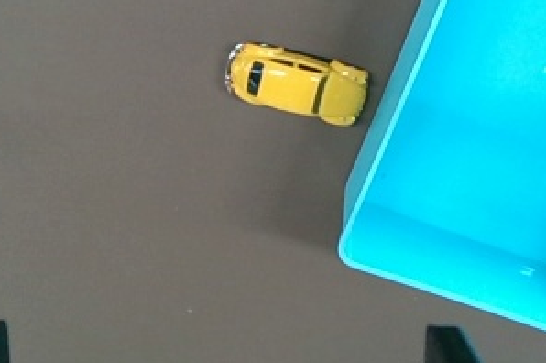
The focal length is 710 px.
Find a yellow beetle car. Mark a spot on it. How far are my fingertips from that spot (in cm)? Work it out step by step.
Where the fingertips would meet: pixel (223, 342), depth ≈ 16.4 cm
Yellow beetle car: pixel (272, 76), depth ≈ 53.3 cm
Ahead = object depth - fingertip depth = 53.3 - 16.4 = 36.9 cm
Right of the fingertips ≈ 1.2 cm
Down from the fingertips ≈ -6.5 cm
Straight-line distance = √(ahead² + right² + down²) = √(36.9² + 1.2² + (-6.5)²) = 37.5 cm
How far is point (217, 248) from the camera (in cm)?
60.4
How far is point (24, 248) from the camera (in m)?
0.61
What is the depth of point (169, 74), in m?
0.57
